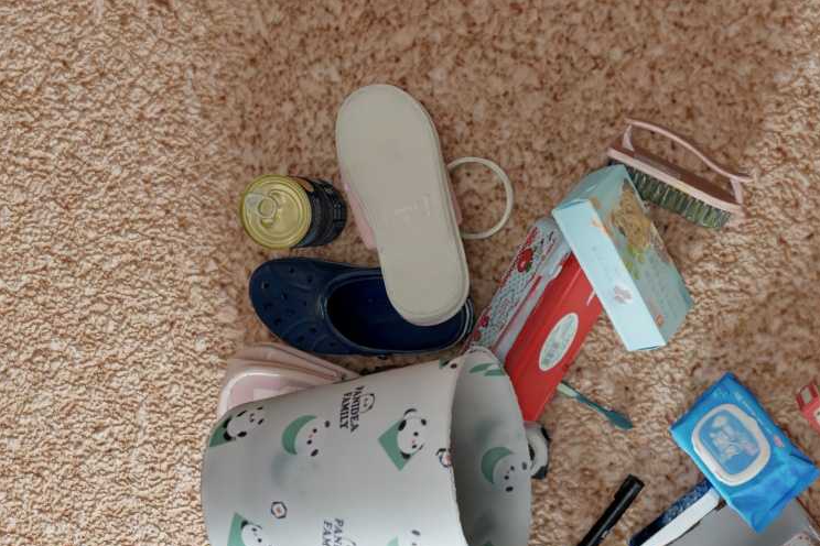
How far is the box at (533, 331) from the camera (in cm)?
106.5
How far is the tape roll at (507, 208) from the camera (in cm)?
107.2
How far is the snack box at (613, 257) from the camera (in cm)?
100.3
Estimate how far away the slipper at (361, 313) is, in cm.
107.0
